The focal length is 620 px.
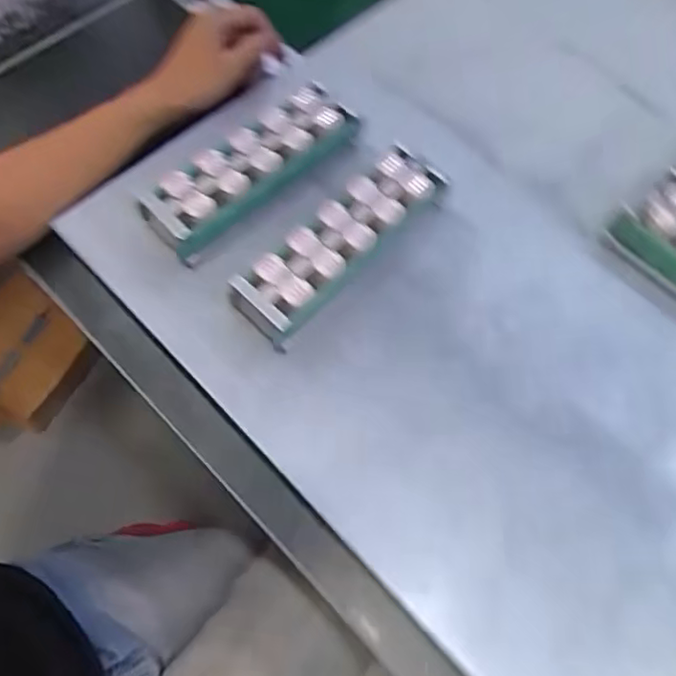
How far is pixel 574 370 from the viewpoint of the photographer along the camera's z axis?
1.592 feet

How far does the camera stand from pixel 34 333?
3.902 feet

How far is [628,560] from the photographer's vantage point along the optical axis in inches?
16.72

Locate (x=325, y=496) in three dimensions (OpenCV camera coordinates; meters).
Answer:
(-0.009, 0.111, 0.434)

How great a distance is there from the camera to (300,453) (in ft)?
1.46

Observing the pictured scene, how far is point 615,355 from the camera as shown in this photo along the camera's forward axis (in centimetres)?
48.8

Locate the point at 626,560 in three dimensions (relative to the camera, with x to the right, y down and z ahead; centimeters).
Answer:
(19.8, 15.3, 42.5)

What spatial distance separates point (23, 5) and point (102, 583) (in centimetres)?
56.0

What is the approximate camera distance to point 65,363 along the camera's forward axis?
1186 mm

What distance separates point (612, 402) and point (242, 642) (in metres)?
0.35

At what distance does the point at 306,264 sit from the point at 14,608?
1.271 ft

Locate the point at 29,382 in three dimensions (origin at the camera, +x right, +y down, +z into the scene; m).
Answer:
(-0.579, 0.084, 1.161)

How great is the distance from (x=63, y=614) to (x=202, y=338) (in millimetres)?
272

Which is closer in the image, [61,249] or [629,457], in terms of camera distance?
[629,457]

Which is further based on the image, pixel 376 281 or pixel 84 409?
pixel 84 409

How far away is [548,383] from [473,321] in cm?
7.5

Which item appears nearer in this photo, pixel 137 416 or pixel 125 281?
pixel 125 281

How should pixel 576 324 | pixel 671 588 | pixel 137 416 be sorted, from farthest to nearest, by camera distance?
pixel 137 416 > pixel 576 324 > pixel 671 588

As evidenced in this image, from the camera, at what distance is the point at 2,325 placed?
3.892 feet

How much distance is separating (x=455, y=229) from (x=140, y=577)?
1.388 ft

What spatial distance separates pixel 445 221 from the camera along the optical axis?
513 mm

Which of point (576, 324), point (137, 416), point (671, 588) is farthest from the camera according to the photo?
point (137, 416)

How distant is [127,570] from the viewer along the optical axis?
58.2 cm
